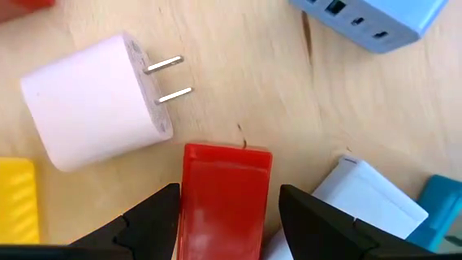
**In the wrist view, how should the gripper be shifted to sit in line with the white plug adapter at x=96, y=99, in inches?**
2.0 left, then 1.6 up

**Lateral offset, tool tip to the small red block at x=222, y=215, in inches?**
0.1 left

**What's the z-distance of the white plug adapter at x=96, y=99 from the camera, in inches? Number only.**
3.8

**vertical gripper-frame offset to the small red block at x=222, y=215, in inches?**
0.3 down

